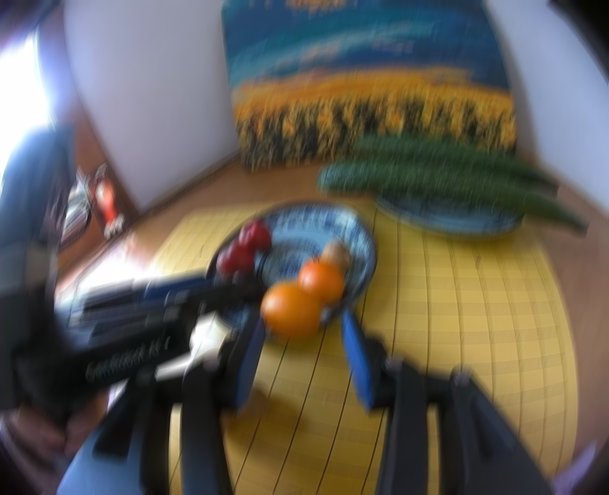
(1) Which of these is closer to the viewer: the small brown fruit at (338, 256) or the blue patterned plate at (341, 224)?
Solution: small brown fruit
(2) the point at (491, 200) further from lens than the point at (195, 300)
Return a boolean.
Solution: true
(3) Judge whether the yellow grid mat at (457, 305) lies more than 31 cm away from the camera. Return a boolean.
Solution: false
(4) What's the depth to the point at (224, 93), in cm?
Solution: 38.9
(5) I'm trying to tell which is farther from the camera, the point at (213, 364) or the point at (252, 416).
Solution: point at (252, 416)
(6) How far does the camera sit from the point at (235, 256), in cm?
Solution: 18.7
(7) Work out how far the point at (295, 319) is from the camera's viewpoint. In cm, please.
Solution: 12.1
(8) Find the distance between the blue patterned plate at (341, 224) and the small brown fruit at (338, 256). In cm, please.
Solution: 5.6
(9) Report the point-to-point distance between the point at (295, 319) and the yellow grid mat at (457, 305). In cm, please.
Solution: 11.4
